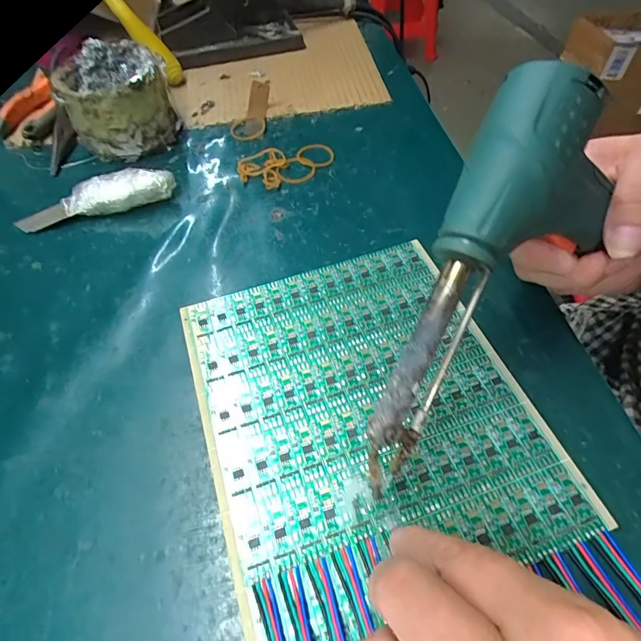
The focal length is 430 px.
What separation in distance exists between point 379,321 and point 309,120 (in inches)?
9.21

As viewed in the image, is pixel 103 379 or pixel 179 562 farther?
pixel 103 379

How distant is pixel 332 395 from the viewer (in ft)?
0.773

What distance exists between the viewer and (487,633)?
0.114 metres

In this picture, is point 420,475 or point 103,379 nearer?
point 420,475

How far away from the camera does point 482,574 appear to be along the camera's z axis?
0.438 ft

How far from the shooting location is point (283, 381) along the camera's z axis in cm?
24.3

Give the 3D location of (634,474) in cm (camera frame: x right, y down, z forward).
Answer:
(14.8, 7.3, 20.4)

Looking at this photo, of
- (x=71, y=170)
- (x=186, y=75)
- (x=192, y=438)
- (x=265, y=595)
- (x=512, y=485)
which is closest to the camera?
(x=265, y=595)

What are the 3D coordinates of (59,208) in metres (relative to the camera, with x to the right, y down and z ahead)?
(-0.199, -0.085, 0.330)

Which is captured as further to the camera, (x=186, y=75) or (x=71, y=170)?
(x=186, y=75)

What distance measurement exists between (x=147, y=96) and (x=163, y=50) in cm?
10.3

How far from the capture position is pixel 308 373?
0.245 m

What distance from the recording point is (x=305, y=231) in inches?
12.40

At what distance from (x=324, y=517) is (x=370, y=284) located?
5.64 inches

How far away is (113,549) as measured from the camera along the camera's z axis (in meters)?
0.197

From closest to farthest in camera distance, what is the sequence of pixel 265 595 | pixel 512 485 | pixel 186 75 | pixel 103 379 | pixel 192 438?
pixel 265 595
pixel 512 485
pixel 192 438
pixel 103 379
pixel 186 75

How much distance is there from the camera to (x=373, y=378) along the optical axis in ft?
0.789

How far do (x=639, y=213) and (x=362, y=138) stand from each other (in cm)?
24.0

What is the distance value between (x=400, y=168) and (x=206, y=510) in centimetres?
29.3

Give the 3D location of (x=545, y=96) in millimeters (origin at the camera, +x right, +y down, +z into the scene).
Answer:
(89, -89, 172)

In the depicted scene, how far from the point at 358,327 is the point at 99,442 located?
156 millimetres

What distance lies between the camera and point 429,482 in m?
0.206
